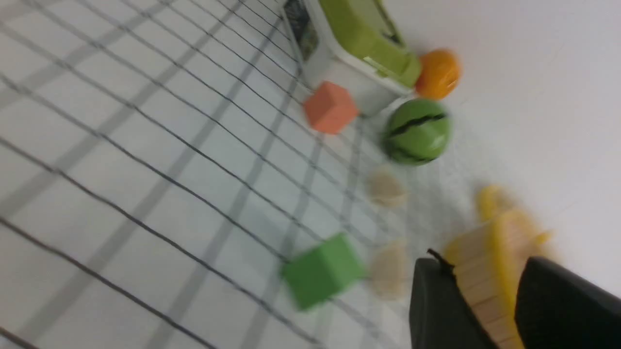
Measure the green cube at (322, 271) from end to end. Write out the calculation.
Actual size ≈ 4.7 cm
Edges: (290, 289), (354, 254)
Apparent size = √((354 - 290)² + (289 - 254)²) = 73 px
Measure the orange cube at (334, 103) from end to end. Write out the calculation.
Actual size ≈ 5.0 cm
Edges: (313, 127), (347, 91)
Apparent size = √((347 - 313)² + (127 - 91)²) = 50 px
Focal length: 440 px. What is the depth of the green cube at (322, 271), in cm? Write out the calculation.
Distance from the camera = focal length · actual size / apparent size = 440 · 4.7 / 73 = 28.3 cm
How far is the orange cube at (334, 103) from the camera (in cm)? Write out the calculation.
Distance from the camera = focal length · actual size / apparent size = 440 · 5.0 / 50 = 44.0 cm
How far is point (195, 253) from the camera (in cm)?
24.1
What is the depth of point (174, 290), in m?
0.22
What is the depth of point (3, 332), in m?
0.16
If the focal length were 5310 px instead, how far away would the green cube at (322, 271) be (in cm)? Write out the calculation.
Distance from the camera = focal length · actual size / apparent size = 5310 · 4.7 / 73 = 341.9 cm
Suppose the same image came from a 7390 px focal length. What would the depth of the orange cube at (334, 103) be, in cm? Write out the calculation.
Distance from the camera = focal length · actual size / apparent size = 7390 · 5.0 / 50 = 739.0 cm
